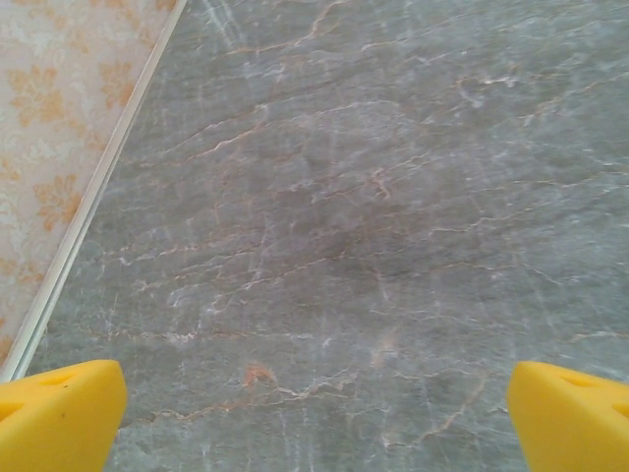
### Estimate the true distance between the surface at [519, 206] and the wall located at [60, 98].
approx. 39.3 centimetres

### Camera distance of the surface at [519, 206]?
approx. 22.2 centimetres

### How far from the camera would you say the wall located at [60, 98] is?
approx. 35.6 centimetres

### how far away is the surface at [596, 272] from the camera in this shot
approx. 19.9 centimetres

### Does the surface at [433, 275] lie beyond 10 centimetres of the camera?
yes

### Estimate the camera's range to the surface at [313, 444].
approx. 20.5 centimetres

